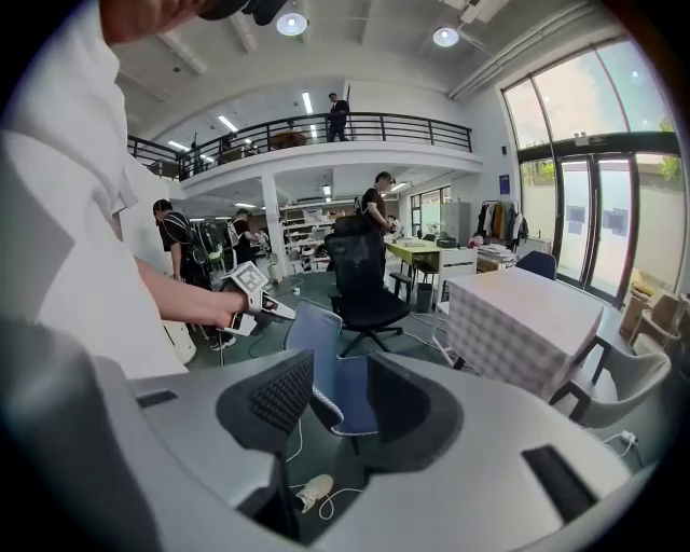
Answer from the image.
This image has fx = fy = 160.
<question>does pixel (474, 256) sit closer to the lens than pixel (385, 133) does
Return a boolean.</question>
<answer>true</answer>
<question>How far away does pixel (248, 181) sit from the point where this was shot, in m? No need to be exact. Number only.</question>
<answer>3.4</answer>
<question>how far away is pixel (445, 195) from the camera in this shot
I need it in m. No need to be exact. Number only.</question>
<answer>4.7</answer>
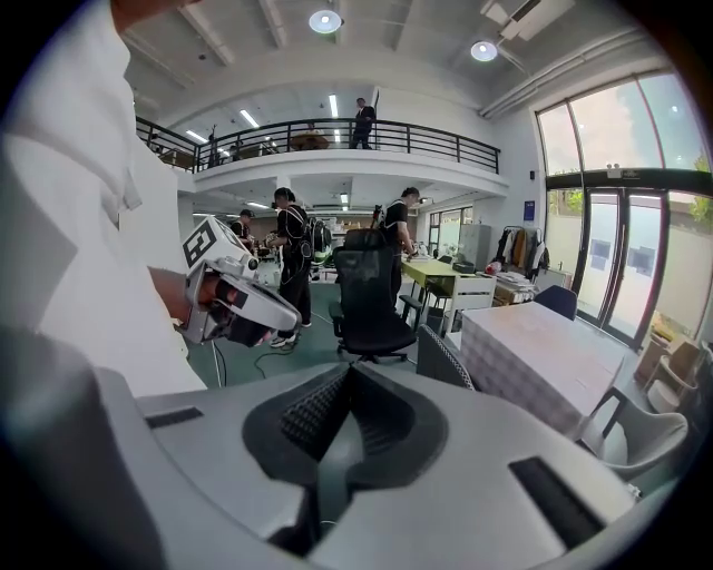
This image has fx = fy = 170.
<question>does pixel (332, 218) sit closer to the lens than the chair located at (446, 356) does
Return a boolean.</question>
<answer>false</answer>
<question>How far away does pixel (451, 370) sit from the point where this was shot, in m? No need to be exact. Number only.</question>
<answer>0.4</answer>
<question>how far away is pixel (506, 341) from the camera in this shot
I need it in m. No need to be exact. Number only.</question>
<answer>0.5</answer>
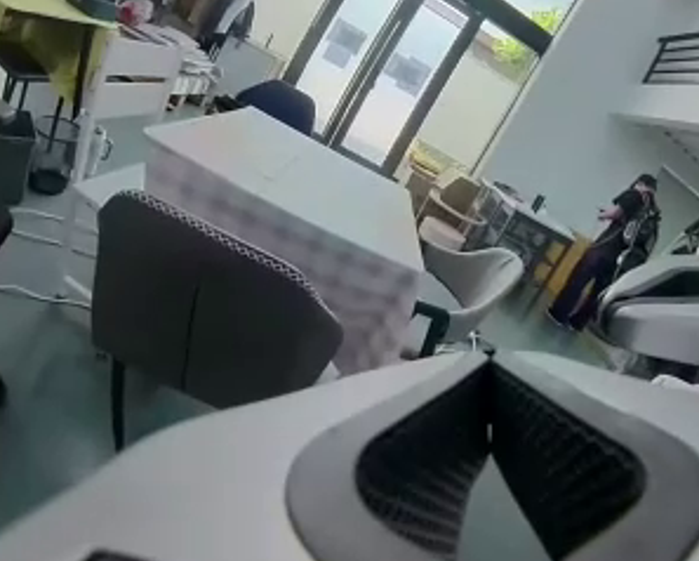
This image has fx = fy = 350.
<question>does the table located at (269, 180) sit closer to the lens than pixel (234, 279) does
Return a boolean.</question>
<answer>false</answer>
<question>How far away does pixel (177, 12) sit from the point where this was shot, in m? No need to be exact. Number only.</question>
<answer>3.1</answer>
<question>how far away is pixel (693, 60) from the camera in this shot
I need it in m. No need to be exact. Number only.</question>
<answer>2.1</answer>
